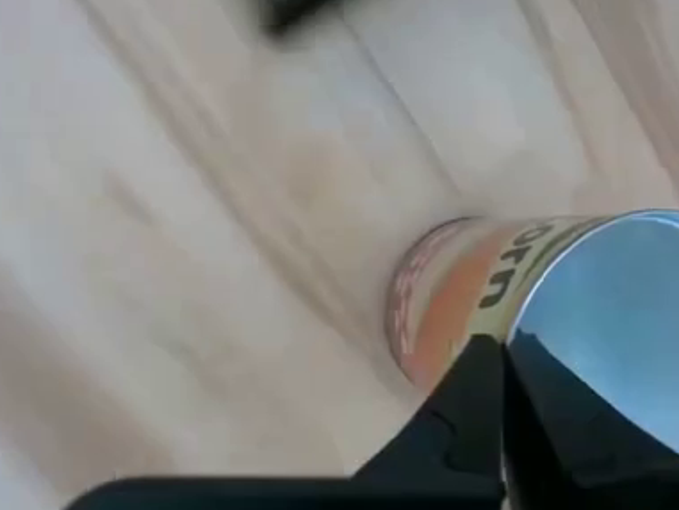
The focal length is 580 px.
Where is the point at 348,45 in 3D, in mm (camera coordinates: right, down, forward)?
(4, -70, 195)

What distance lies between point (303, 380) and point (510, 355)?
12.2 cm

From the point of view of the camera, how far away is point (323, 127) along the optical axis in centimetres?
19.7

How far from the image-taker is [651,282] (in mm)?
122

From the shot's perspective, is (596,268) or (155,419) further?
(155,419)

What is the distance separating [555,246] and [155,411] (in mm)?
147

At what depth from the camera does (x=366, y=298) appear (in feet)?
0.665

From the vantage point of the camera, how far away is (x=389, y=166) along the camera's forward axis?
20.0cm

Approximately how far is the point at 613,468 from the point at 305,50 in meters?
0.170

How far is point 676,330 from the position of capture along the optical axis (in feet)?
0.403

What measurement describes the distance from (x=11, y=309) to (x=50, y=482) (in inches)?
2.24

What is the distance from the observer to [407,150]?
7.86 inches

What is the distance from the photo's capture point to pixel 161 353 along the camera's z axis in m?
0.200

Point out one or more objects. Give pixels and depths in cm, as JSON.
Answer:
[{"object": "orange corn can", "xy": [642, 325], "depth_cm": 12.3}]

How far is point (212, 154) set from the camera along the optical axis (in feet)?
0.642

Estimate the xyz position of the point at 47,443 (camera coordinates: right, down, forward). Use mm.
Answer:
(-91, 60, 199)
